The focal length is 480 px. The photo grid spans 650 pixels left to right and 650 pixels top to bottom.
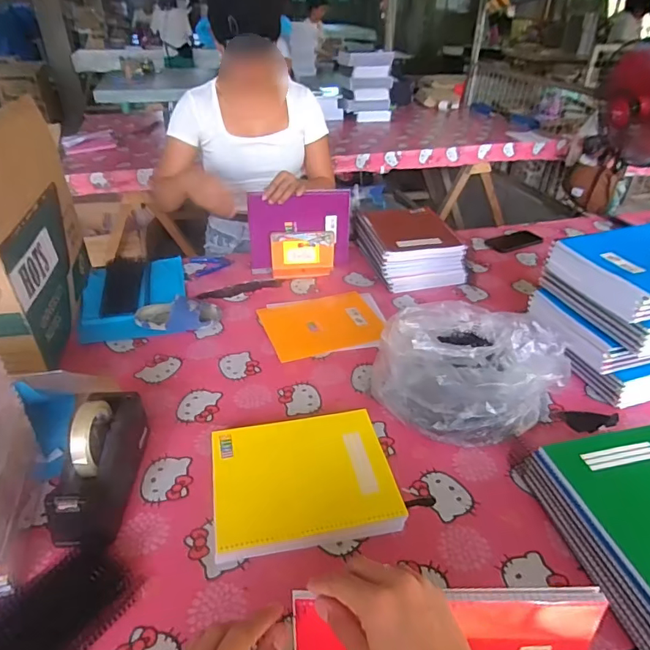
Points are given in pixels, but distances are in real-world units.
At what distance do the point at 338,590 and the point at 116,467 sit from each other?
0.430m

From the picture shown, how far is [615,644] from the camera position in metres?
0.548

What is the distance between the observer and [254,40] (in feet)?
3.816

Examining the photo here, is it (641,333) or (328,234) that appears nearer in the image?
(641,333)

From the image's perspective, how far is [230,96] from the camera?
1.230 metres

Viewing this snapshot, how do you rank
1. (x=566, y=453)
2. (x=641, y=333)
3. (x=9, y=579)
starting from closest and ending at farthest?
(x=9, y=579) < (x=566, y=453) < (x=641, y=333)

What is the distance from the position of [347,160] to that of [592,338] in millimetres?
1787

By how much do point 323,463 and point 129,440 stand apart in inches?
11.33

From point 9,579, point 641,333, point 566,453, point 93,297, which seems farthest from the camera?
point 93,297

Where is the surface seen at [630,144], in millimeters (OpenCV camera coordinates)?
(1356, -801, 2115)

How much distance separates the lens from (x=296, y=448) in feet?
2.421

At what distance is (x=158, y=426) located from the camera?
80.7 cm

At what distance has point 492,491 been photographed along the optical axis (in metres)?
0.710

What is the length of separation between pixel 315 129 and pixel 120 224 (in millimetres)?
1313

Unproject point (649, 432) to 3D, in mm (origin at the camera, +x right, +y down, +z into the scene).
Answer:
(478, 158, 702)

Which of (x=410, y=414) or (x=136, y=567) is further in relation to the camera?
(x=410, y=414)

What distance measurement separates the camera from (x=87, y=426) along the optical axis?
0.646m

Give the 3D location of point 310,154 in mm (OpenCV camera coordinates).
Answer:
(-42, -496, 1386)

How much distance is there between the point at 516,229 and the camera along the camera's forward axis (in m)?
1.518

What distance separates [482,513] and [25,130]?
1073mm

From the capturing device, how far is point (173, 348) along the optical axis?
1.003 meters

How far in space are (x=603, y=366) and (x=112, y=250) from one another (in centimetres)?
213.7
